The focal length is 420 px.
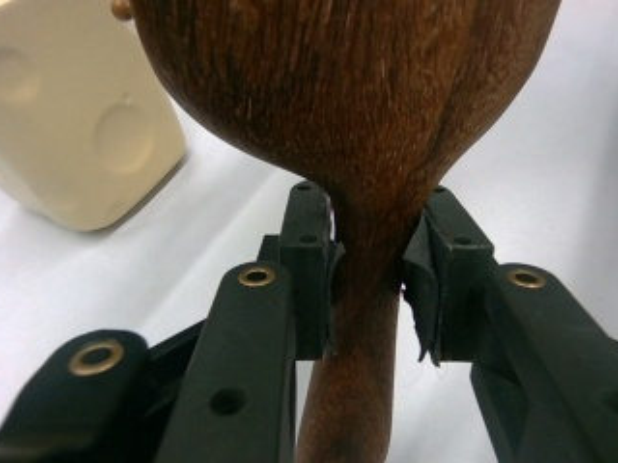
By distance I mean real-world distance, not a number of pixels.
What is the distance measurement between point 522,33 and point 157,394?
0.085 metres

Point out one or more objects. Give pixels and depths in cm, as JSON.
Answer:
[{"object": "cream cup", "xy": [47, 107], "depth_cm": 17.0}, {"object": "handle", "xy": [360, 319], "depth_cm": 9.2}]

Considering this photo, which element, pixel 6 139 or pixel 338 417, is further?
pixel 6 139

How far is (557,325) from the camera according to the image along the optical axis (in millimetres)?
61

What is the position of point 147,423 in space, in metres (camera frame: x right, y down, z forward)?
(-0.023, 0.028, 0.062)

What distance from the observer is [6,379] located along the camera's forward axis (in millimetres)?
184

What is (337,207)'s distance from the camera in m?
0.089

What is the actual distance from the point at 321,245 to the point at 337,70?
0.031 m

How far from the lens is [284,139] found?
77 millimetres

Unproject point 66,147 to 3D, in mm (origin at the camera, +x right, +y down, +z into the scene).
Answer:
(-103, -36, 184)

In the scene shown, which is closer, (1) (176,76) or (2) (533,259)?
(1) (176,76)

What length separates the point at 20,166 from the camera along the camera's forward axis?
0.604 feet

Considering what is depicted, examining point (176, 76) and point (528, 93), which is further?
point (528, 93)

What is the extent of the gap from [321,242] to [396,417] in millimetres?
101

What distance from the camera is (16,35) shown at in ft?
0.502

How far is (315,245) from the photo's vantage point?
0.261ft

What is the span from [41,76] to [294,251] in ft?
0.474

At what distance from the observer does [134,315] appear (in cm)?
19.5
